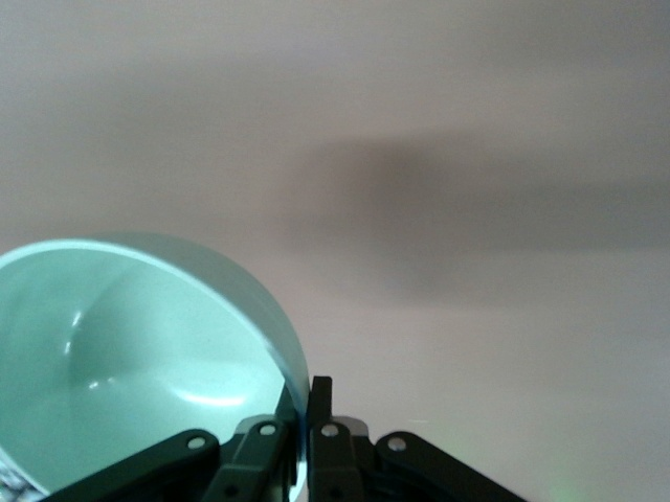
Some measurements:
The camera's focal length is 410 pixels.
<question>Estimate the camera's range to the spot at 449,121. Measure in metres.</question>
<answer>around 0.243 m</answer>
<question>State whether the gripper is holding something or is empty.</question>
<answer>The gripper is holding something by its rim.</answer>
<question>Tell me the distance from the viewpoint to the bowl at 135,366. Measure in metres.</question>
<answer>around 0.193 m</answer>
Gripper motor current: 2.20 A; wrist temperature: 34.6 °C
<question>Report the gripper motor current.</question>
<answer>The gripper motor current is 2.20 A.</answer>
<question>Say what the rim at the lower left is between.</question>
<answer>The two black gripper jaws</answer>
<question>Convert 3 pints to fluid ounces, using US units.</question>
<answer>48 fluid ounces</answer>
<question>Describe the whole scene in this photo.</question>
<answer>A pale mint-green, rounded container with a smooth, shiny inside is at the lower left, its rim held between the black jaws of a gripper. Behind it is a plain greyish-beige surface with soft, blurry shadows. A bit of something shiny and silvery shows at the bottom left corner.</answer>
